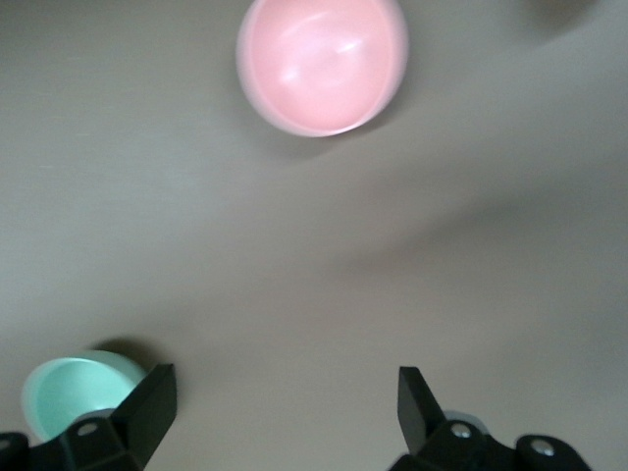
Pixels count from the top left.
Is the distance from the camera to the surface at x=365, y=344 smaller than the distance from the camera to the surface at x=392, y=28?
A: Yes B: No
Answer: B
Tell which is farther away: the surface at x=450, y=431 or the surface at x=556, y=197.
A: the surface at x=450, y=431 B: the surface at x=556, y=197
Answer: B
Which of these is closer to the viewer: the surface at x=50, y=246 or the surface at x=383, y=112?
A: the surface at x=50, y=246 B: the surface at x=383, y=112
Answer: B
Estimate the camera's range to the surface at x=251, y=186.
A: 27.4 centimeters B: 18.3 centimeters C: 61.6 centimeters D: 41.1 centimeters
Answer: D
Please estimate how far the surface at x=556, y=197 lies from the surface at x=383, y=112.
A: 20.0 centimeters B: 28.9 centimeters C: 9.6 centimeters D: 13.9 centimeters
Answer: A
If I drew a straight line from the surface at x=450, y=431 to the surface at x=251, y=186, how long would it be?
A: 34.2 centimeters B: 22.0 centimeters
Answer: A
